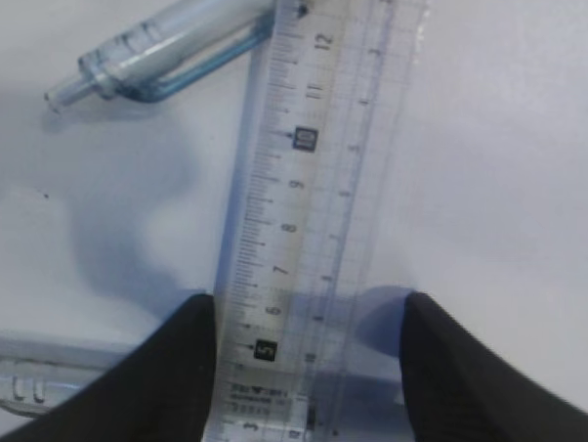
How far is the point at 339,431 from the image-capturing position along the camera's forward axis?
12.2 centimetres

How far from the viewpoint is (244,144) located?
4.45 inches

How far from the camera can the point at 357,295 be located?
4.70 inches

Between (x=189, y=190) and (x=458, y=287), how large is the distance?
0.070 metres

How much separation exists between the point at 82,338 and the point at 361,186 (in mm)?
81

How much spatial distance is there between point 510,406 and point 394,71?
0.069 m

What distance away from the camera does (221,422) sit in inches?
4.68

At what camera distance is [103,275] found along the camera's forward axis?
0.122 meters

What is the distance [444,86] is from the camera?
4.25 inches

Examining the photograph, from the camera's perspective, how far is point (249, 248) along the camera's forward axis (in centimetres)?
10.9

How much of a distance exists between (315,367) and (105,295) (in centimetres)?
5.6

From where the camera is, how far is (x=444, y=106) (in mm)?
109

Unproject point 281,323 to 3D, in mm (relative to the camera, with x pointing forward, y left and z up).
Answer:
(112, 3, -23)

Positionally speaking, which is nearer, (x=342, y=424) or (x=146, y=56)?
(x=146, y=56)

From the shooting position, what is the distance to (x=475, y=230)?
0.379 feet

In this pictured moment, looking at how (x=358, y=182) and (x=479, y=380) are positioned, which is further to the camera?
(x=358, y=182)

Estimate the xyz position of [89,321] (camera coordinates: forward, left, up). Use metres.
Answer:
(0.125, 0.052, -0.025)

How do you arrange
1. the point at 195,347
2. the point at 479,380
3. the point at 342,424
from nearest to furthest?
the point at 479,380, the point at 195,347, the point at 342,424

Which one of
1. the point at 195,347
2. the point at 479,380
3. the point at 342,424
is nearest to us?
the point at 479,380

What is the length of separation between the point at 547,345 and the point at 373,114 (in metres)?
0.073

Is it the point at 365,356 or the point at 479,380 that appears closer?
the point at 479,380

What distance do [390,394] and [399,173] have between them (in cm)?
5.7

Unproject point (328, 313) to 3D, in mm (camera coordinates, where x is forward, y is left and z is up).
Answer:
(112, -8, -21)
